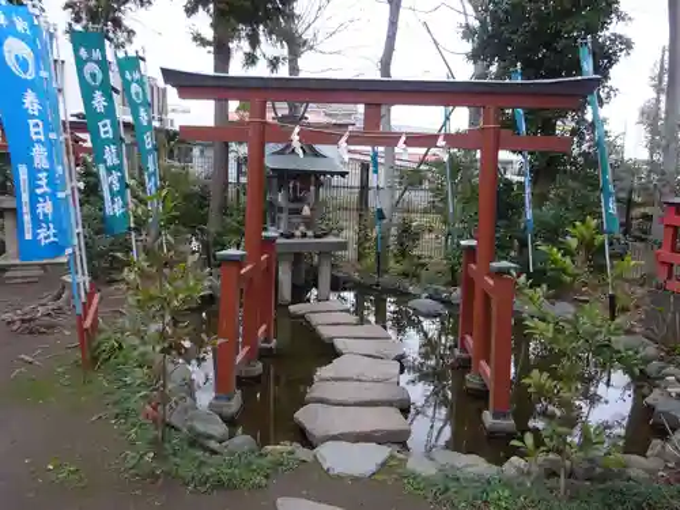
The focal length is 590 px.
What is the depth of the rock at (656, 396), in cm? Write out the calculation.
Edge pixels: (646, 404), (666, 391)
Real span ≈ 21.1 cm
Span in the image = √((666 - 646)² + (404 - 391)²) = 24 px
Depth = focal length · real span / span in the image = 590 · 21.1 / 24 = 518.7 cm
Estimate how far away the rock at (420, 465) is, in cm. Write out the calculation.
Edge pixels: (407, 460), (438, 469)
Real span ≈ 21.0 cm
Span in the image = √((438 - 407)² + (469 - 460)²) = 32 px
Depth = focal length · real span / span in the image = 590 · 21.0 / 32 = 387.2 cm
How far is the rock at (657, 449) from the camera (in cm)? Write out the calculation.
Edge pixels: (647, 449), (667, 449)
Real span ≈ 14.4 cm
Span in the image = 667 - 647 = 20 px
Depth = focal length · real span / span in the image = 590 · 14.4 / 20 = 424.8 cm
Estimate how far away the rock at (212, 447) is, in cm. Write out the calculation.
Edge pixels: (197, 440), (223, 451)
Real span ≈ 18.9 cm
Span in the image = √((223 - 197)² + (451 - 440)²) = 28 px
Depth = focal length · real span / span in the image = 590 · 18.9 / 28 = 398.2 cm
